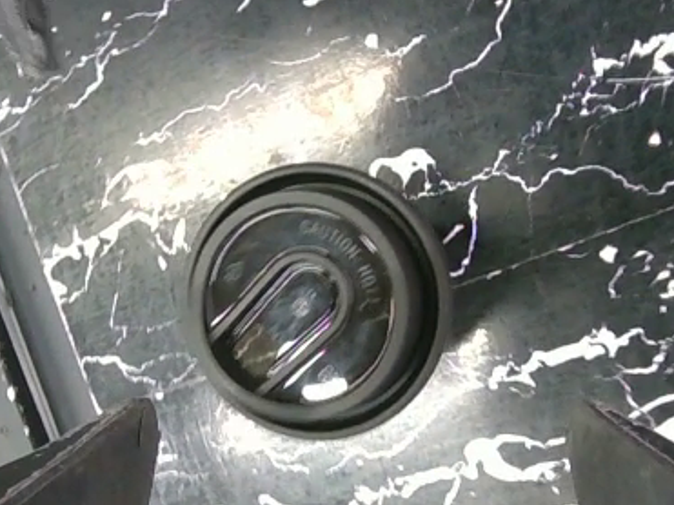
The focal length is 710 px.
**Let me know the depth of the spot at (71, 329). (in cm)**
36.5 cm

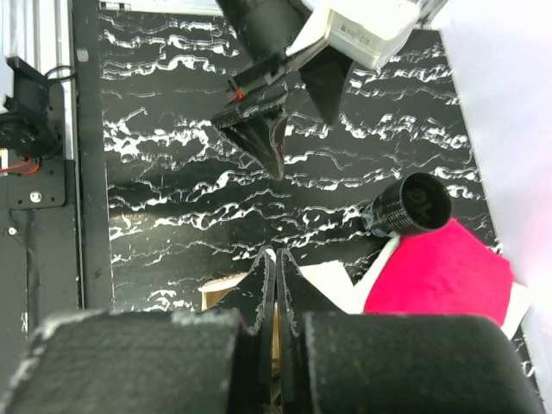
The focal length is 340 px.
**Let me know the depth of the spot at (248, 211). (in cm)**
55.1 cm

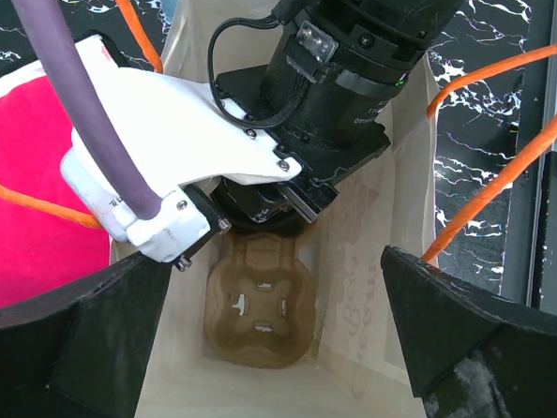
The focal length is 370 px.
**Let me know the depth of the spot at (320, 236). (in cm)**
36.9 cm

